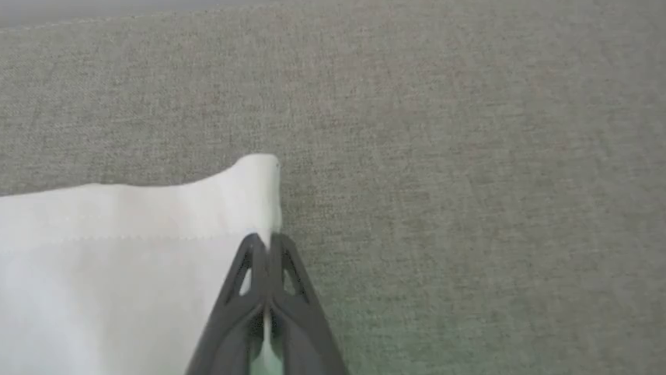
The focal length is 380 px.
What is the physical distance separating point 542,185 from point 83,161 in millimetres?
162

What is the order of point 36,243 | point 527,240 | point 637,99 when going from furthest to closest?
point 637,99
point 527,240
point 36,243

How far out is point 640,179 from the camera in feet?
0.499

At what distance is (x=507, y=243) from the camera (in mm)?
133

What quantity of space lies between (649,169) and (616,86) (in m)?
0.036

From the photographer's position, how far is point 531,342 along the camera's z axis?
0.123 m

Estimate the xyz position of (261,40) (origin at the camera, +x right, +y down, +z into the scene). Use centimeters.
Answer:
(-2.9, -6.1, 15.5)

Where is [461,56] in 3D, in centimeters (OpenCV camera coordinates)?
(5.0, -5.2, 16.2)

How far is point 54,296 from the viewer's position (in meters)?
0.101

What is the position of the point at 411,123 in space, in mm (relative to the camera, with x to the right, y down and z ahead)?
(28, -23, 146)

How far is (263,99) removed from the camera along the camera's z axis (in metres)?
0.143

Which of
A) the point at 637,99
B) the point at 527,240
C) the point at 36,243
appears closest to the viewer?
the point at 36,243

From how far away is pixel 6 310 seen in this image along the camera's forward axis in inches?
3.88

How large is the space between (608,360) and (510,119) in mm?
84

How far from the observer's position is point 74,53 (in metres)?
0.143

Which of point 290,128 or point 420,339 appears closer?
point 420,339

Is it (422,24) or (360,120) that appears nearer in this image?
(360,120)

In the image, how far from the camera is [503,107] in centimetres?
15.4

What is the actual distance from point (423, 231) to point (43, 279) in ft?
0.397

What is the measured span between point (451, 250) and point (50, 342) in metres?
0.125

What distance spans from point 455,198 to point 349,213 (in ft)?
0.119

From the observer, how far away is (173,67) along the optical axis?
0.145 metres
